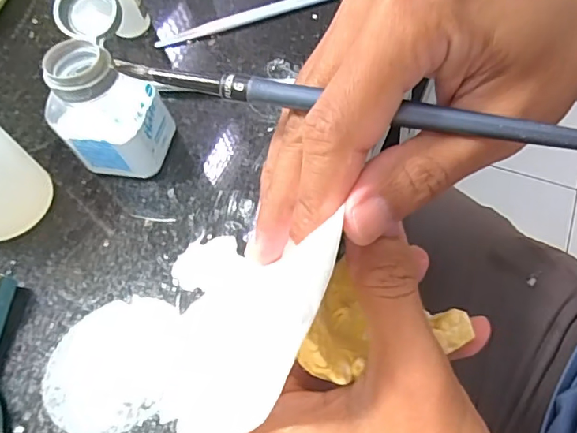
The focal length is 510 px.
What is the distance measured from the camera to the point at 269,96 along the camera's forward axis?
0.161 meters

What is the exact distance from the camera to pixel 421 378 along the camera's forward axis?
13.7 centimetres

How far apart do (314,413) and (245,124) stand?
193 mm

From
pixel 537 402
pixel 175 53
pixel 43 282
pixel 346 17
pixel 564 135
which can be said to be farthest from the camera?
pixel 537 402

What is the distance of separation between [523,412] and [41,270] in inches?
15.19

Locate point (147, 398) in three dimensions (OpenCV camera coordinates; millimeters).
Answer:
(-58, 79, 240)

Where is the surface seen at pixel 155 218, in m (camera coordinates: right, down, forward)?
(-0.067, 0.000, 0.285)

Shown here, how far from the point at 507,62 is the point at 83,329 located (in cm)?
22.1

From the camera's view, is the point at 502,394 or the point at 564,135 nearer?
the point at 564,135

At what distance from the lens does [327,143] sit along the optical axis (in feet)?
0.452

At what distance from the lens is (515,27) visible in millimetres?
135

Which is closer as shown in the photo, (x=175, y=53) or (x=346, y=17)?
(x=346, y=17)

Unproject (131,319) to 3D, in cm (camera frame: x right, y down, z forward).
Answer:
(-7.1, 4.8, 26.0)

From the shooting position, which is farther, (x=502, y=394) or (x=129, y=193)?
(x=502, y=394)

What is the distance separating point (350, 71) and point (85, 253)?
19.4 centimetres

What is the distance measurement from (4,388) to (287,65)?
0.724 ft

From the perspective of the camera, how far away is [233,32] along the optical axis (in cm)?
34.3

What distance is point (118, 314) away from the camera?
26.2cm

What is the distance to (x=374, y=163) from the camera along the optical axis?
147mm

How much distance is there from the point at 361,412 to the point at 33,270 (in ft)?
0.654

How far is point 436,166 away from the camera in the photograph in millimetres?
143

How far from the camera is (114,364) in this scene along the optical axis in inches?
9.86

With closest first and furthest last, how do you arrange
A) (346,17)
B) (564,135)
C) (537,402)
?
(564,135)
(346,17)
(537,402)
